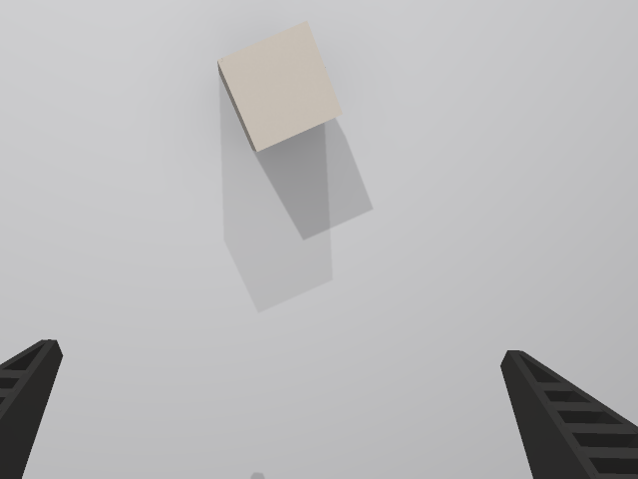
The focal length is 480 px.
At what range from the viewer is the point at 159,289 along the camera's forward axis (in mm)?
187

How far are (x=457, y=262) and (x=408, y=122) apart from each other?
63 millimetres

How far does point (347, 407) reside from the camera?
0.213 m

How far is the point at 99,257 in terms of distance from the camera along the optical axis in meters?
0.180

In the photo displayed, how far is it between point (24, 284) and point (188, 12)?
0.392ft

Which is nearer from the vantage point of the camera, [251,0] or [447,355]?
[251,0]

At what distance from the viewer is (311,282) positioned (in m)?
0.198

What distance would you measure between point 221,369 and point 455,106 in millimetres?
142

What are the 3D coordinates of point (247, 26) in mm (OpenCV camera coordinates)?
(-26, -77, 173)

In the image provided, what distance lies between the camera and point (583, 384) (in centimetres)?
23.2

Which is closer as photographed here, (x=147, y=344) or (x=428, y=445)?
(x=147, y=344)

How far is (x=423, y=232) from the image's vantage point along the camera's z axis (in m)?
0.202

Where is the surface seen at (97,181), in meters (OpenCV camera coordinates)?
(-0.083, -0.022, 0.174)

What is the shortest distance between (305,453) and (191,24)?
0.598 feet

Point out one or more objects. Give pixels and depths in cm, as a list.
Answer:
- block (279, 87): 15.0 cm

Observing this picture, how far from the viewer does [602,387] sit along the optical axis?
0.770 ft

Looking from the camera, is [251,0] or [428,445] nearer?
[251,0]

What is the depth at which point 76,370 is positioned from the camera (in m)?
0.187
